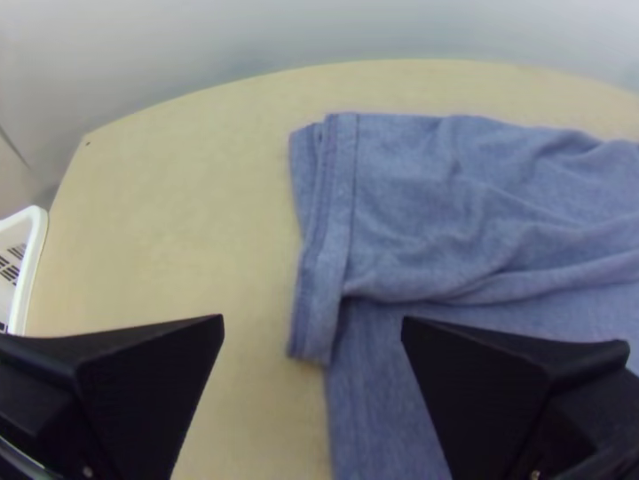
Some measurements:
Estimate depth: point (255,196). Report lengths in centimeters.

Its depth is about 21.4 centimeters.

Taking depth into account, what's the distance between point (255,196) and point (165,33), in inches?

It comes to 13.4 inches.

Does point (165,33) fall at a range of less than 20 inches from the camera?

Yes

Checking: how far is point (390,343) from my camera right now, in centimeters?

Maybe 15.2 centimeters.

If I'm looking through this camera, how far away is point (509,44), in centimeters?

Point (509,44) sits about 36.3 centimeters away.

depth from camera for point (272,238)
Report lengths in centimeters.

About 19.4 centimeters.

